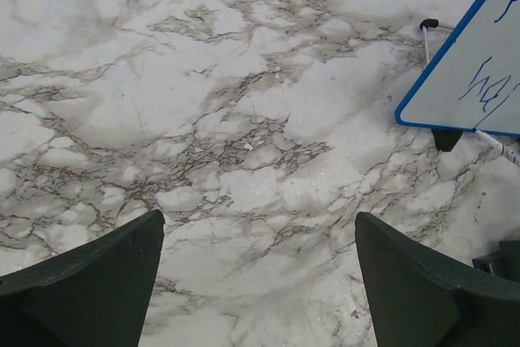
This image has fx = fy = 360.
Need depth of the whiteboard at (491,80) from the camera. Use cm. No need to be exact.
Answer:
35 cm
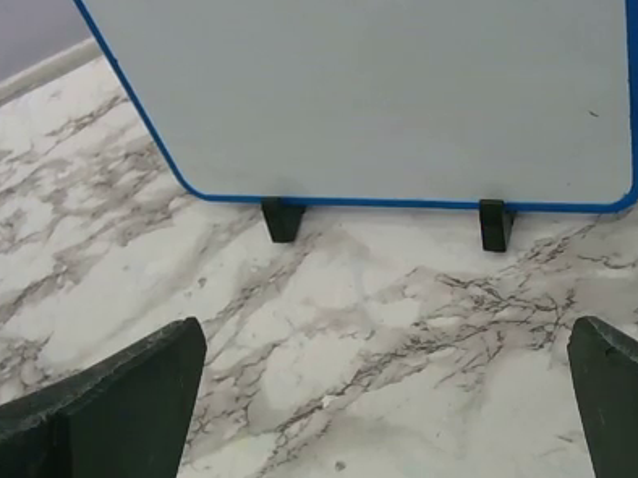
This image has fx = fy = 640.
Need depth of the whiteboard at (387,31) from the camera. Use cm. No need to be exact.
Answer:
30 cm
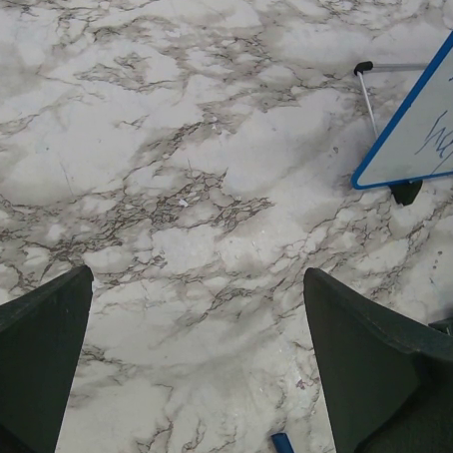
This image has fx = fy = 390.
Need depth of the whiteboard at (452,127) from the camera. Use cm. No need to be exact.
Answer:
36 cm
